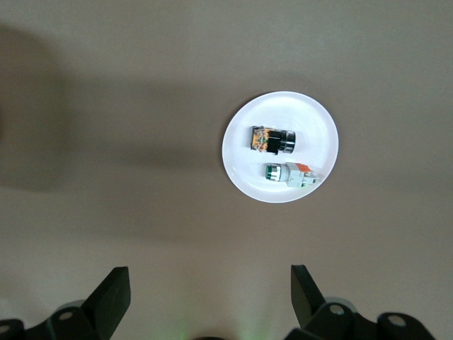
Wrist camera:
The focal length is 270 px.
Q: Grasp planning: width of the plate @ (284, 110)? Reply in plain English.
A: 184 mm wide.
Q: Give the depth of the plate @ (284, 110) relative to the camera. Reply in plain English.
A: 419 mm from the camera.
